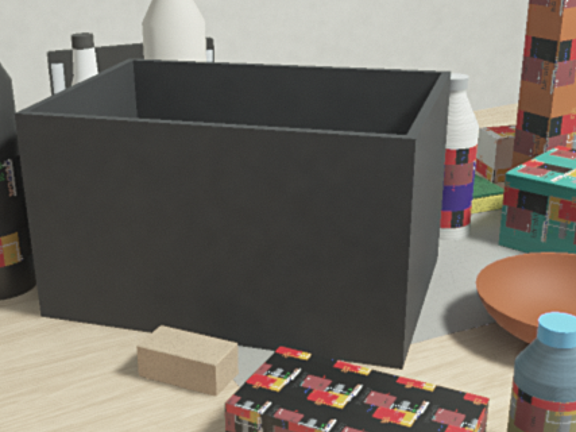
lens-to-point (155, 101) distance = 106.9 centimetres
point (277, 234) distance from lens = 80.5 centimetres
camera-to-point (69, 209) distance = 85.7 centimetres
point (497, 417) camera range = 75.1 centimetres
point (536, 201) depth estimate = 103.9 centimetres
camera range to point (386, 265) = 78.7 centimetres
lens-to-point (261, 276) distance = 82.5 centimetres
